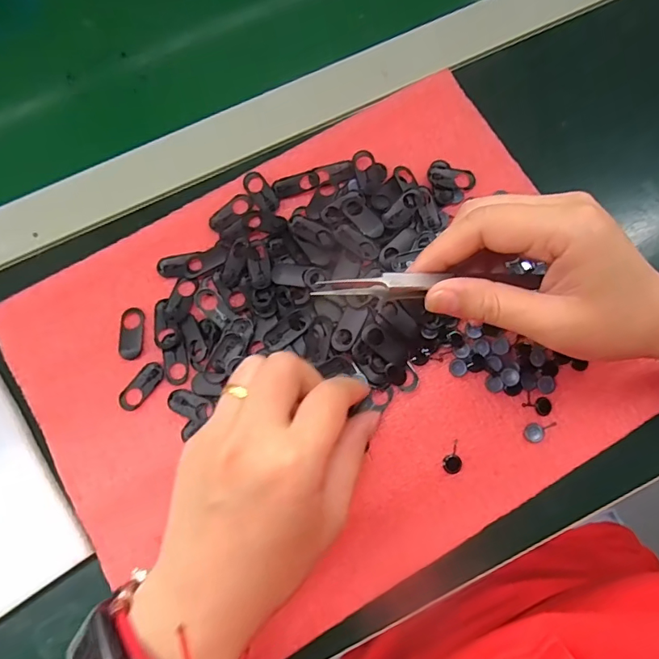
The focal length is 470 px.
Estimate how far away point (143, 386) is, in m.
0.280
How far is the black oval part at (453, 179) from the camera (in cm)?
31.0
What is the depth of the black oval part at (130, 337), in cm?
28.8
